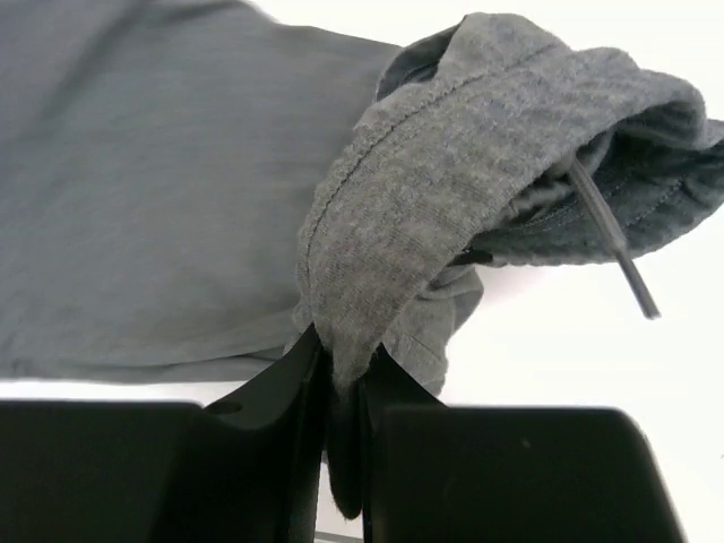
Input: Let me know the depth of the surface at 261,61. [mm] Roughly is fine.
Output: about 257 millimetres
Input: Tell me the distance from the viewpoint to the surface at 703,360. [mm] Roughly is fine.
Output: about 339 millimetres
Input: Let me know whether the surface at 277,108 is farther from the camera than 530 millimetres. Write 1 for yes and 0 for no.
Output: 0
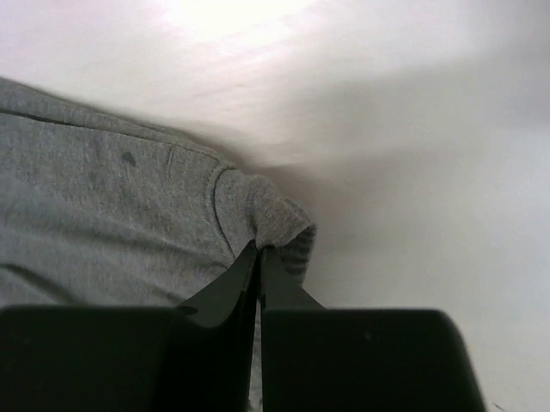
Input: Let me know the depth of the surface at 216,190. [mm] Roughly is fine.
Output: about 179 millimetres
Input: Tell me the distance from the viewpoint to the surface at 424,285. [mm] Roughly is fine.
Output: about 208 millimetres
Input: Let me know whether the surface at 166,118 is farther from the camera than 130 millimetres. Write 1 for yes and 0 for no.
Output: 1
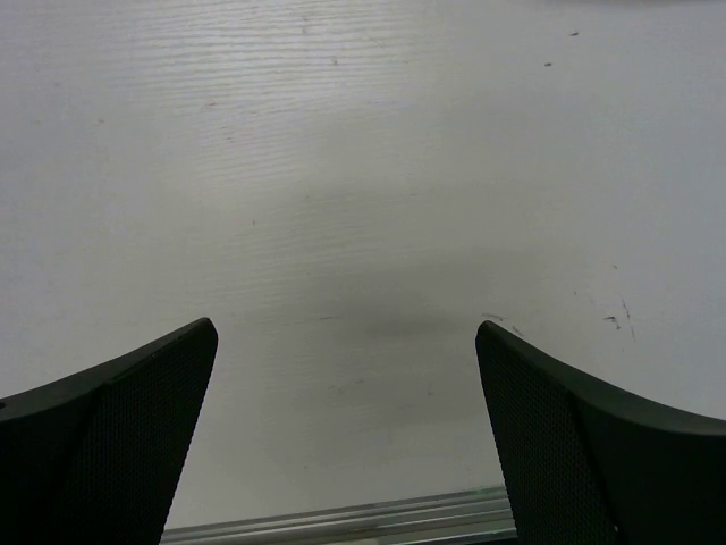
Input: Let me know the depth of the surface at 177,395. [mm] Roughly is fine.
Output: about 119 millimetres
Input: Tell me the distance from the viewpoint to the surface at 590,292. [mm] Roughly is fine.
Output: about 305 millimetres
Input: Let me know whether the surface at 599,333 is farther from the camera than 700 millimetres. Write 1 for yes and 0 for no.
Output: 0
